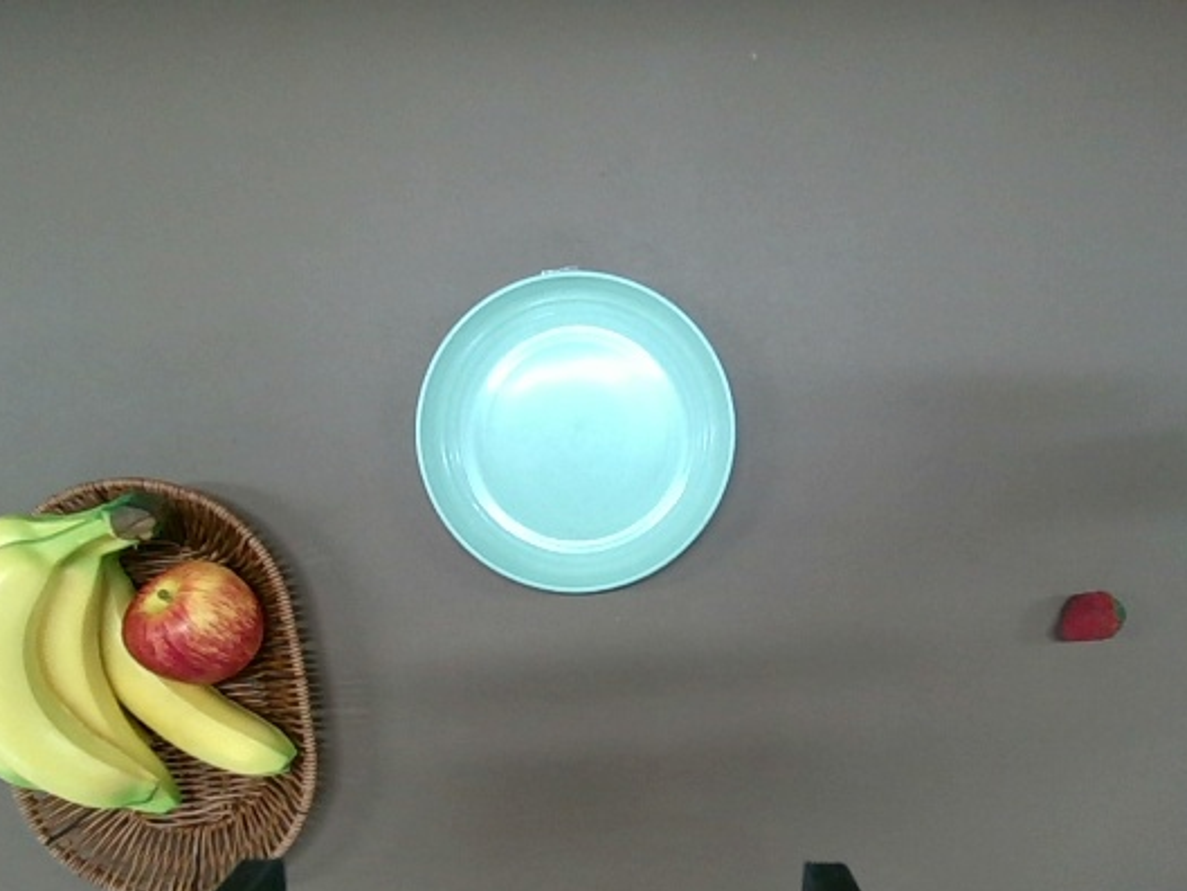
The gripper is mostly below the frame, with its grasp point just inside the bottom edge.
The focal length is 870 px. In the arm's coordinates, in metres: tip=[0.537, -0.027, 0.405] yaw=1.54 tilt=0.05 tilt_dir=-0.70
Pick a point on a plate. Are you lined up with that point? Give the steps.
Plate: pixel (574, 415)
Spot straight below the gripper: (607, 568)
Gap right in the image: about -0.020 m
Gap up in the image: about 0.096 m
Image right, in the arm's axes = (cos(yaw), sin(yaw)) = (cos(1.54), sin(1.54)) = (0.031, 1.000)
Image up, in the arm's axes = (-sin(yaw), cos(yaw)) = (-1.000, 0.031)
Move = gap right * image right + gap up * image up = -0.020 * (0.031, 1.000) + 0.096 * (-1.000, 0.031) = (-0.097, -0.017) m
New position = tip + move = (0.537, -0.027) + (-0.097, -0.017) = (0.440, -0.044) m
Distance to move = sqrt((-0.097)^2 + (-0.017)^2) = 0.098 m
Lined up (within 0.02 m)? 0.098 >= 0.02, so no
